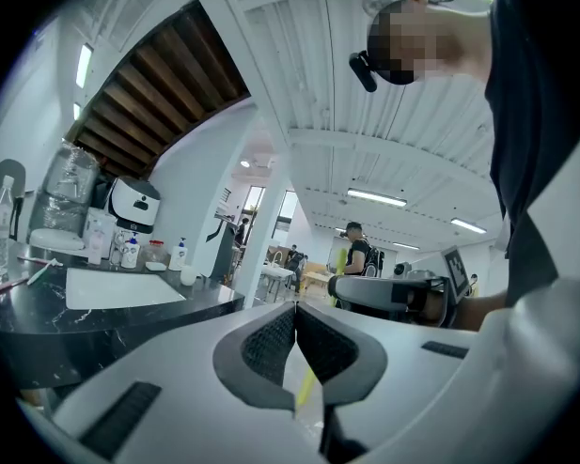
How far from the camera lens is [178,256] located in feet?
2.27

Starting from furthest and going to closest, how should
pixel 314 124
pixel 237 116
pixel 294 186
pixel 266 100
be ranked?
pixel 294 186 > pixel 314 124 > pixel 237 116 > pixel 266 100

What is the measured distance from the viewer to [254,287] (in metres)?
1.98

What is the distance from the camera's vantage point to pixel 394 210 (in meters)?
3.15

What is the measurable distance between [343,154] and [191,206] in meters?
2.30

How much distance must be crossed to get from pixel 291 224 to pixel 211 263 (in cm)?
303.5

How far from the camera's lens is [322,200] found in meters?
3.88

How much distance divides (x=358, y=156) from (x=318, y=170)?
3.033 feet

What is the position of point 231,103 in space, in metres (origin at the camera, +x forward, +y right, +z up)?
(1.318, -0.730, 1.588)

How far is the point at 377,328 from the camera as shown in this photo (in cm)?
7.0

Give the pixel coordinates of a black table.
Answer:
(47, 314)

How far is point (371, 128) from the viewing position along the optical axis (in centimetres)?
142.0

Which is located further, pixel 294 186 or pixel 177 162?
pixel 294 186

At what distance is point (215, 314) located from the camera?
20.73 inches

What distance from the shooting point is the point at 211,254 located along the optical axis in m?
1.61

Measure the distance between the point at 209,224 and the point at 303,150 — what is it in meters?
2.01

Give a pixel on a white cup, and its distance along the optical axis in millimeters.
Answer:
(188,276), 580 millimeters

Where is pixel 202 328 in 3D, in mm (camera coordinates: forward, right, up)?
(70, -54, -60)

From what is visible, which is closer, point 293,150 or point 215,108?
point 215,108
